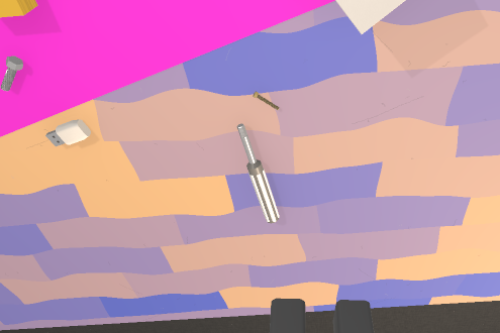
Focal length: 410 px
range to the bolt @ (11, 72) from gripper tips	11.9 in
the screwdriver side relative to gripper (left/right)	left
fingertip-nearest of the USB stick, the bolt @ (265, 100)	the bolt
measured fingertip distance to the point at (116, 42)	10.2 in
depth to the screwdriver	14.2 in
